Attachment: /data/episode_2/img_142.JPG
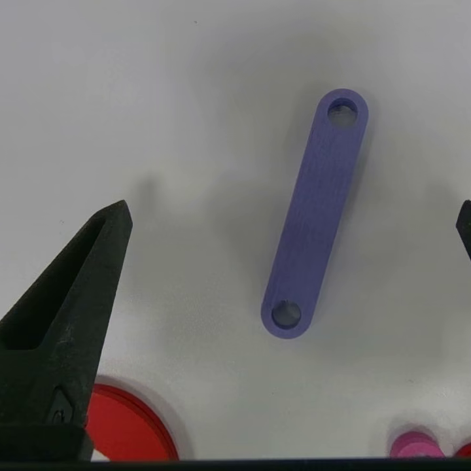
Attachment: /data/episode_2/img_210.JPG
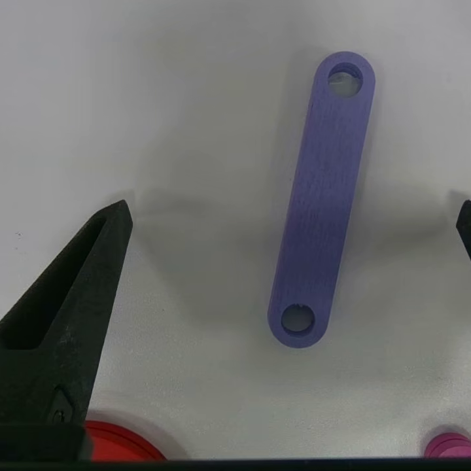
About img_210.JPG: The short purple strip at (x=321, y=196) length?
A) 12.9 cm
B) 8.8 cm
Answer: B
